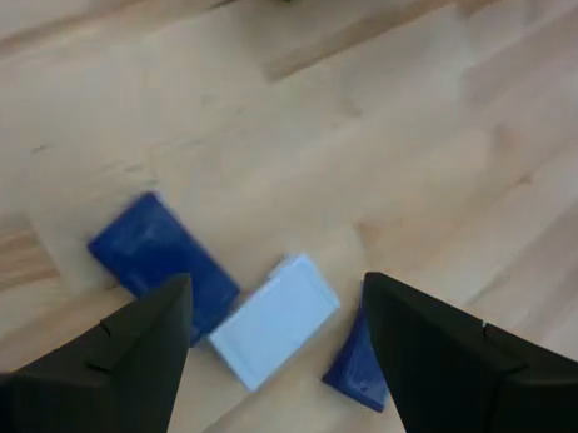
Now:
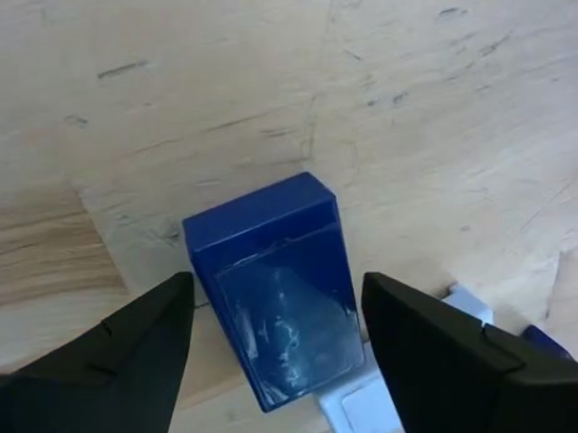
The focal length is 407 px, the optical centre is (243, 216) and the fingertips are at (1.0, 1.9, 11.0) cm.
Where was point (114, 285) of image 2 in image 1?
[51, 276]
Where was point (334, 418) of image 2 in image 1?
[220, 347]
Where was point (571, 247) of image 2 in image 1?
[358, 219]
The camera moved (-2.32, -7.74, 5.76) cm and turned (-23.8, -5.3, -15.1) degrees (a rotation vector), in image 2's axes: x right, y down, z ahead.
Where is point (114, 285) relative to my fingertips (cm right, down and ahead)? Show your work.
Same point in image 1: (51, 276)
Lens distortion: small
Corrected for the turn = (51, 276) rotated by (23.8, 5.3, 15.1) degrees = (101, 58)
Shift in y = 58 - 285 = -227 px
Pixels from centre = 58 - 216 = -158 px
Depth = (focal length · move down - pixels from centre · move ahead) / shift = (407 · (-7.74) - (-158) · 5.76) / (-227) = (-3150.18 - (-910.08)) / (-227) = -2240.1 / (-227) = 9.9 cm
Right of the camera = (x - centre x) · depth / focal length = (114 - 243) · 9.9 / 407 = -3.1 cm
Down from the camera = (y - centre y) · depth / focal length = (285 - 216) · 9.9 / 407 = 1.7 cm
Offset = (right, down, depth) - fingertips = (-3.1, 1.7, 9.9) - (1.0, 1.9, 11.0) = (-4.1, -0.2, -1.1) cm
Is that point where the fingertips would close? maybe
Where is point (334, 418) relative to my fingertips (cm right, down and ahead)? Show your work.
Same point in image 1: (220, 347)
Lens distortion: small
Corrected for the turn = (220, 347) rotated by (23.8, 5.3, 15.1) degrees = (248, 170)
Shift in y = 170 - 418 = -248 px
Pixels from centre = 170 - 216 = -46 px
Depth = (focal length · move down - pixels from centre · move ahead) / shift = (407 · (-7.74) - (-46) · 5.76) / (-248) = (-3150.18 - (-264.96)) / (-248) = -2885.22 / (-248) = 11.6 cm
Right of the camera = (x - centre x) · depth / focal length = (334 - 243) · 11.6 / 407 = 2.6 cm
Down from the camera = (y - centre y) · depth / focal length = (418 - 216) · 11.6 / 407 = 5.8 cm
Offset = (right, down, depth) - fingertips = (2.6, 5.8, 11.6) - (1.0, 1.9, 11.0) = (1.6, 3.9, 0.6) cm
Is that point where the fingertips would close? no
